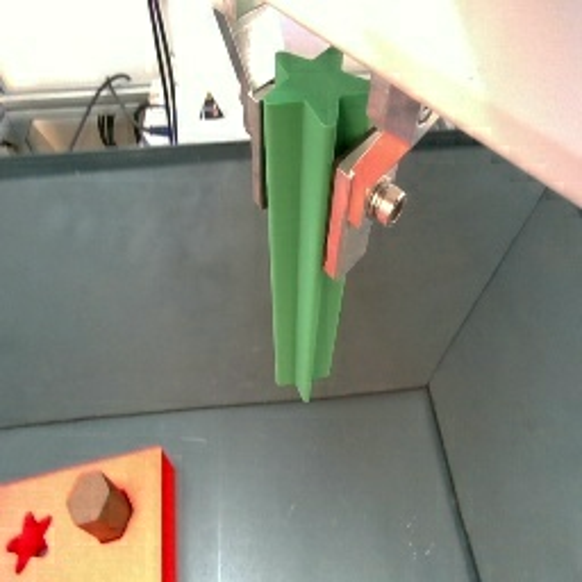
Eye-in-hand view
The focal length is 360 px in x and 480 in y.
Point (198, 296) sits 15.6 in from the camera.
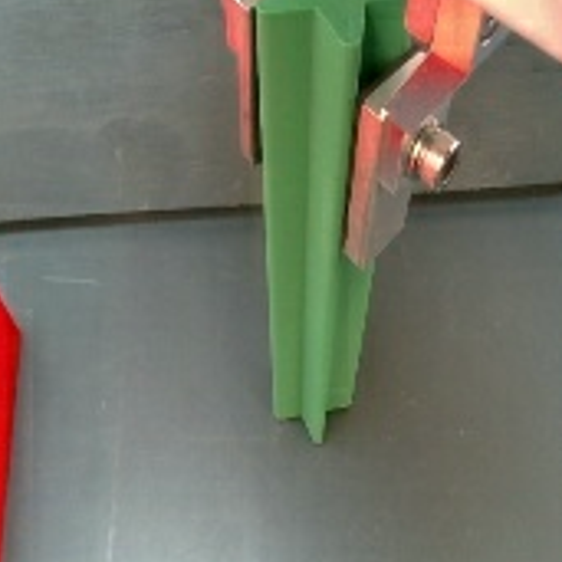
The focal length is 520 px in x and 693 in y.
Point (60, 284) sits 10.4 in from the camera.
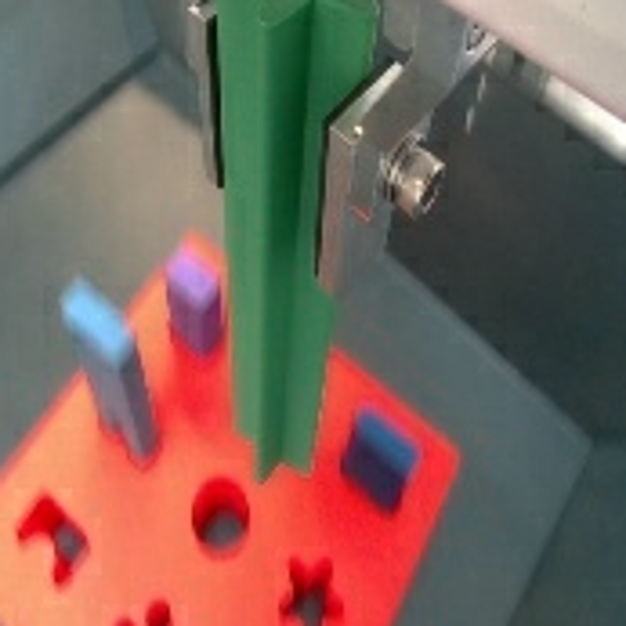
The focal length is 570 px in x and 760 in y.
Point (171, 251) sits 19.0 in from the camera.
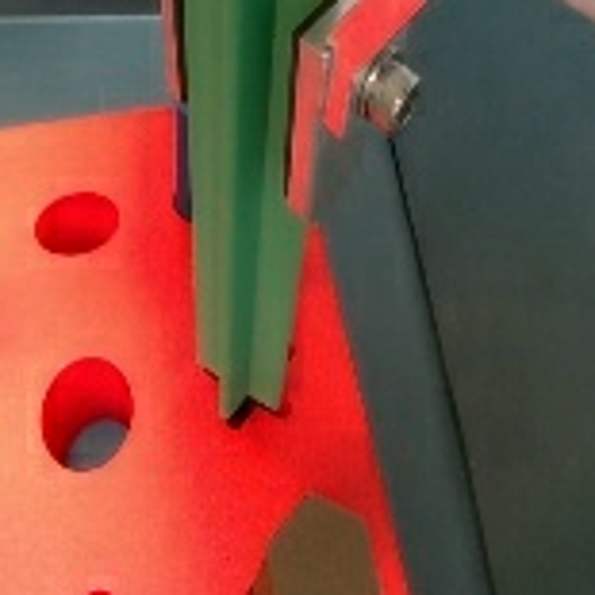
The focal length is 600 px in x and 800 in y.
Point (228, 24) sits 4.9 in from the camera.
